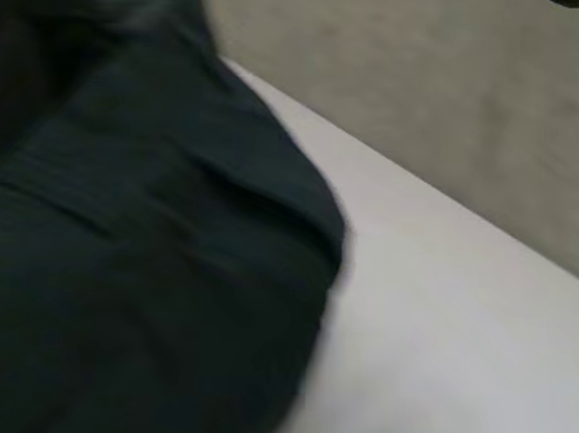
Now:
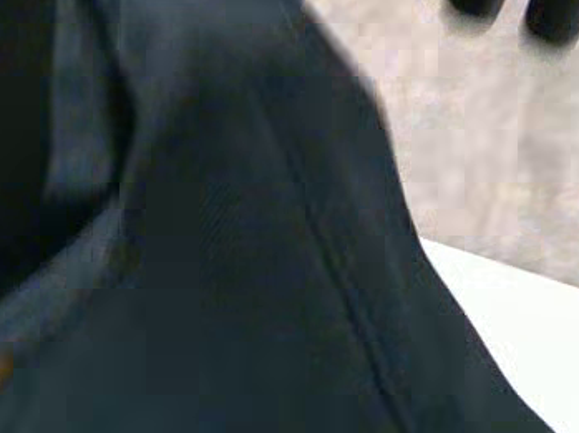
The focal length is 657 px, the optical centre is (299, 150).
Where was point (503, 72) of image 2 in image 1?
[485, 39]
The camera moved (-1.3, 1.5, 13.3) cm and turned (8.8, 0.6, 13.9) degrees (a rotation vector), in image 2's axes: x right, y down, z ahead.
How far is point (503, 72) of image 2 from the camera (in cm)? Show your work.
Same point in image 1: (485, 39)
Lens distortion: small
Without the rotation = (485, 39) rotated by (-8.8, -0.6, -13.9) degrees = (455, 101)
Shift in x = 455 - 503 = -48 px
Pixels from centre = 455 - 299 = 156 px
Depth = (focal length × move right - pixels from centre × move ahead) / shift = (657 × (-1.3) - 156 × 13.3) / (-48) = (-854.1 - 2074.8) / (-48) = -2928.9 / (-48) = 61.0 cm
